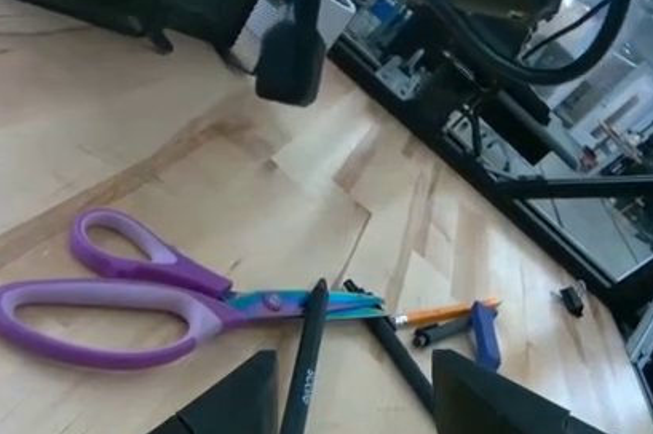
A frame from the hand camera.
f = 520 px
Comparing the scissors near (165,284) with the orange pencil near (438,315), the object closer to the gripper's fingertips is the scissors.
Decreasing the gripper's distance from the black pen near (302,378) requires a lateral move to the left.
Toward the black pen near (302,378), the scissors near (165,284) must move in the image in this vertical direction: down.
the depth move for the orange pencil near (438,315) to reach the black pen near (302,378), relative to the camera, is closer
